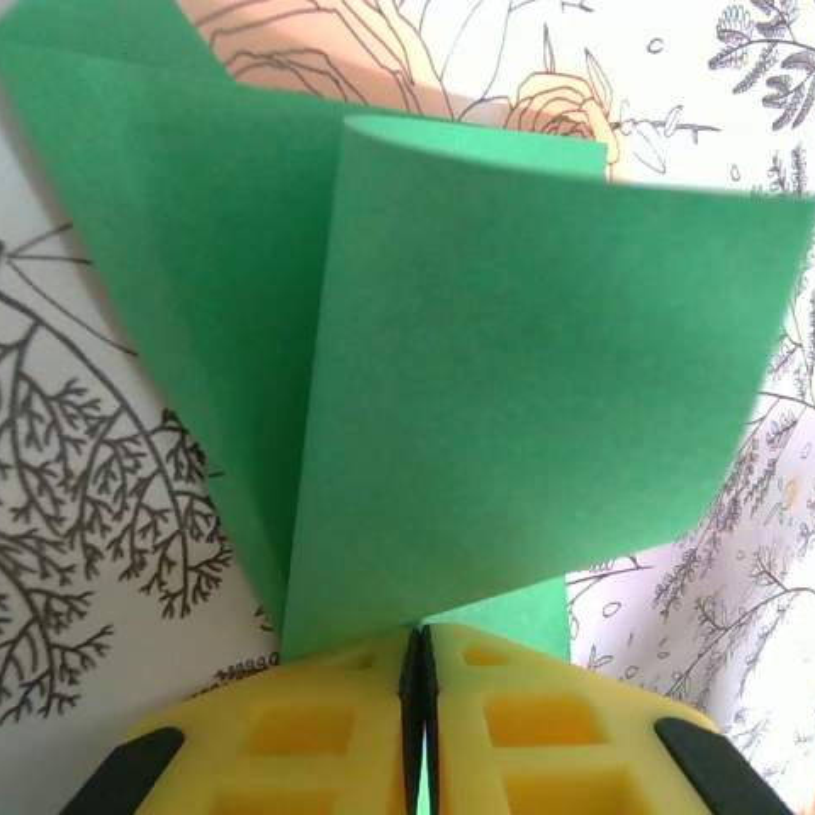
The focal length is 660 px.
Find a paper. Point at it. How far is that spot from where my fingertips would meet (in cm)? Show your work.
Where the fingertips would meet: at (417, 650), depth ≈ 9.4 cm
Paper: at (537, 437), depth ≈ 6.6 cm
Forward = object depth - fingertip depth = 6.6 - 9.4 = -2.8 cm
Right of the fingertips ≈ 1.1 cm
Down from the fingertips ≈ -3.2 cm
Distance = √(forward² + right² + down²) = √((-2.8)² + 1.1² + (-3.2)²) = 4.4 cm
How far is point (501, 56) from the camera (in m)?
0.080
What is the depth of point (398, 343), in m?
0.061
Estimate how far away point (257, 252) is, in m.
0.062
